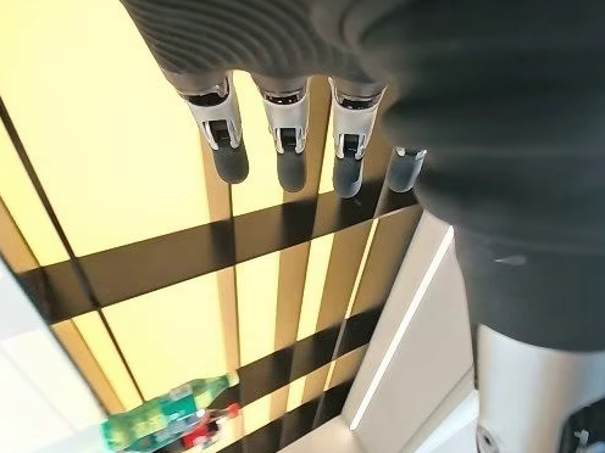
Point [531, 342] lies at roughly 0.07 m from the camera.
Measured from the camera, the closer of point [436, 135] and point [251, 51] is point [436, 135].
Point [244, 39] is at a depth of 0.09 m.
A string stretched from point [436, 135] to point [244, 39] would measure 0.05 m.
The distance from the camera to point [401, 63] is 0.06 m.
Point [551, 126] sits 0.05 m from the camera.
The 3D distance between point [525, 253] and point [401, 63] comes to 0.04 m.
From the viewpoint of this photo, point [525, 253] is 0.07 m away.
